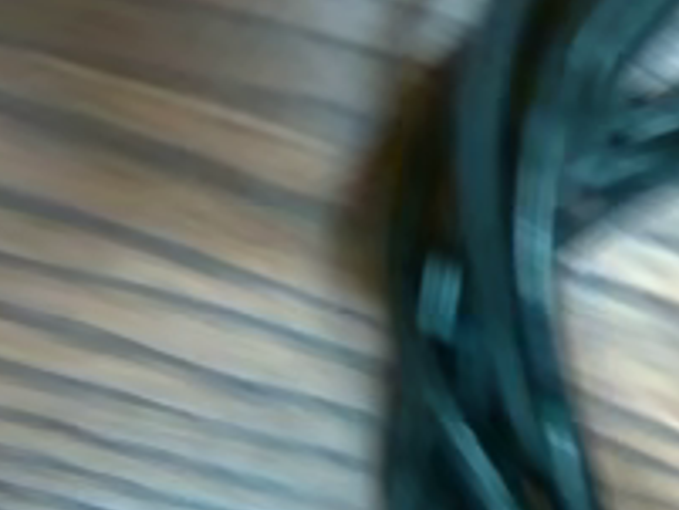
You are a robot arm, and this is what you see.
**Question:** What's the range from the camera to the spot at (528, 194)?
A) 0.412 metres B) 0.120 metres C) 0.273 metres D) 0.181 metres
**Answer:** B

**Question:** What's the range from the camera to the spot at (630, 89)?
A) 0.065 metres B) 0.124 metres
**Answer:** B

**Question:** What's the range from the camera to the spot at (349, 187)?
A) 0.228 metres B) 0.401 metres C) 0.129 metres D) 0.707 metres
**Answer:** C

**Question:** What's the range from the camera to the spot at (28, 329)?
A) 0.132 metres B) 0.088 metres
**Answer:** A

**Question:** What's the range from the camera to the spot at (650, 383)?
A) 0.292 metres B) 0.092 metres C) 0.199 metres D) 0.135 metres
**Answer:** D

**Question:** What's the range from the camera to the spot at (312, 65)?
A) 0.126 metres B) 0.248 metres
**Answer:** A

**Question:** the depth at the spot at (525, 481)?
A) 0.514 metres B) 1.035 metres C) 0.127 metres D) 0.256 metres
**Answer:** C

